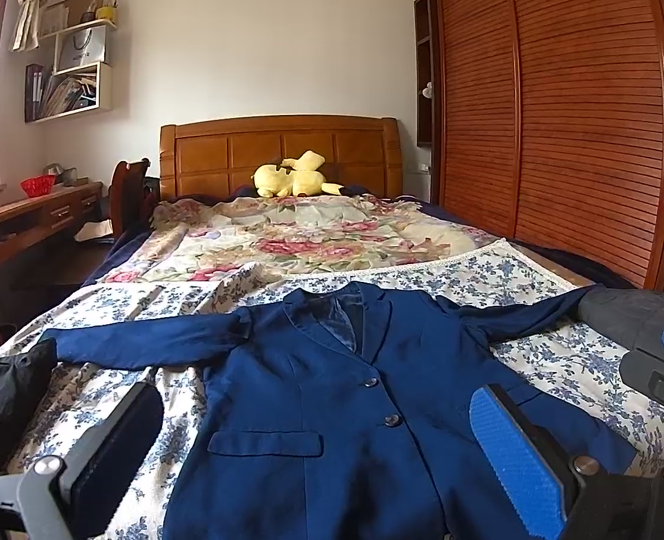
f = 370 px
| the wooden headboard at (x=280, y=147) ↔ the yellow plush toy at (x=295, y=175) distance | 247 millimeters |
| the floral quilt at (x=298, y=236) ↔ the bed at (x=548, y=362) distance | 1063 millimeters |
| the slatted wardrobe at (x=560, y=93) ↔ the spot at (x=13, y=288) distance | 2204 millimeters |
